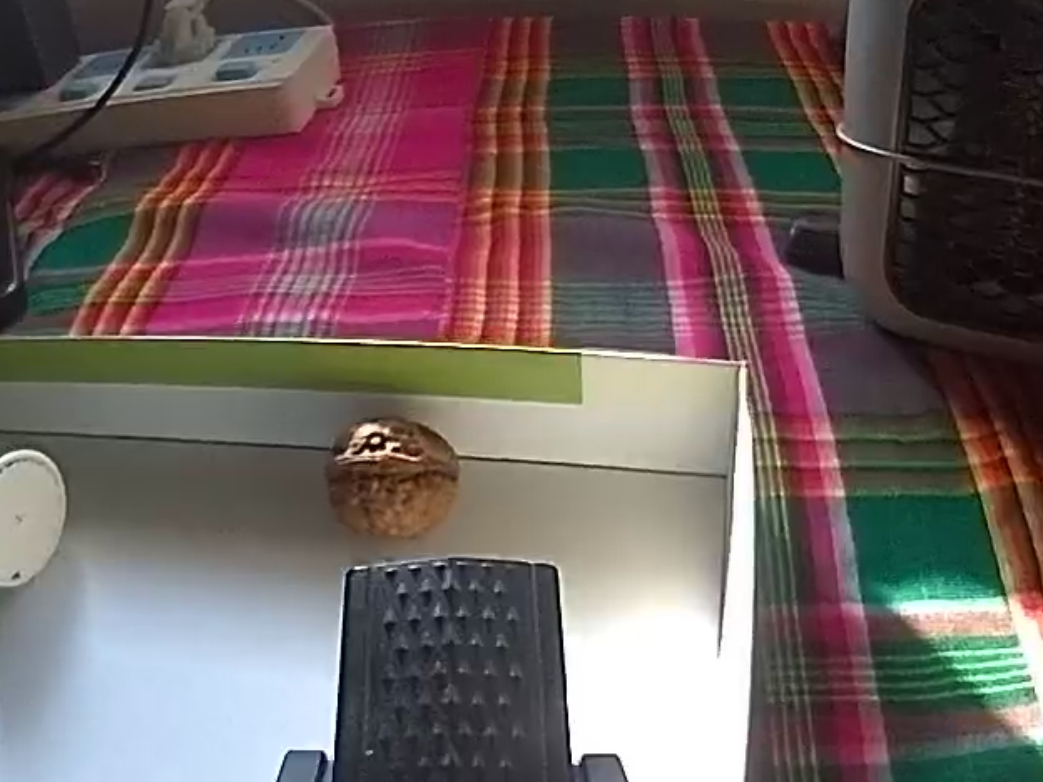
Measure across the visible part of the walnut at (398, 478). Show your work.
Physical size ≈ 3.0 cm
Endpoints: (326, 478), (458, 478)
Size in the image = 458 - 326 = 132 px
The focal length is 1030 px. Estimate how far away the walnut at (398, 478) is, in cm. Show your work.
Depth = focal length · physical size / size in the image = 1030 · 3.0 / 132 = 23.4 cm
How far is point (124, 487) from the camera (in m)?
0.268
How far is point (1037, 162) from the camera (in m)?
0.219
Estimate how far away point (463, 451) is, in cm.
25.8
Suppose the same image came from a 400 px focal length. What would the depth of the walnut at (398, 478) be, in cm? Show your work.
Depth = focal length · physical size / size in the image = 400 · 3.0 / 132 = 9.1 cm
